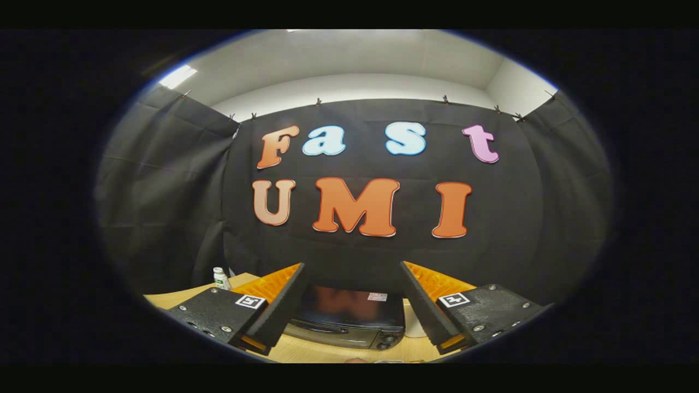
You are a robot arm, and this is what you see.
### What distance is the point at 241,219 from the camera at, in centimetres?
96.8 centimetres, roughly.

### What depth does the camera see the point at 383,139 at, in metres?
Depth: 0.779 metres.

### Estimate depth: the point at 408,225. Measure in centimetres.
Maybe 74.5 centimetres.

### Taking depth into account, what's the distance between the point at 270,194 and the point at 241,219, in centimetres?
About 31.1 centimetres apart.

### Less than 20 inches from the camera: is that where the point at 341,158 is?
no

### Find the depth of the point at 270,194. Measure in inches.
Depth: 35.9 inches.

